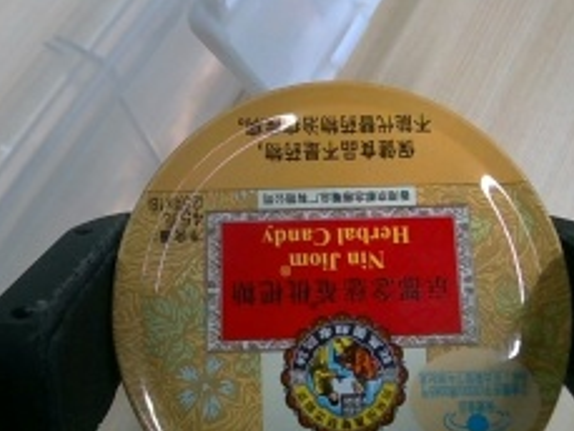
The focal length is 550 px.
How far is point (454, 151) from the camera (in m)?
0.080
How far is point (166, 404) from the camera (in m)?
0.074
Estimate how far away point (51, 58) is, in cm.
23.3
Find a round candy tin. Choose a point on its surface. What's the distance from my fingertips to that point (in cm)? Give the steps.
Where the fingertips would meet: pixel (329, 249), depth ~ 11.4 cm
Round candy tin: pixel (344, 296), depth ~ 7.6 cm
Ahead = object depth - fingertip depth = 7.6 - 11.4 = -3.8 cm
Right of the fingertips ~ -0.1 cm
Down from the fingertips ~ 0.4 cm
Straight-line distance = sqrt(ahead**2 + right**2 + down**2) = sqrt((-3.8)**2 + (-0.1)**2 + 0.4**2) = 3.8 cm
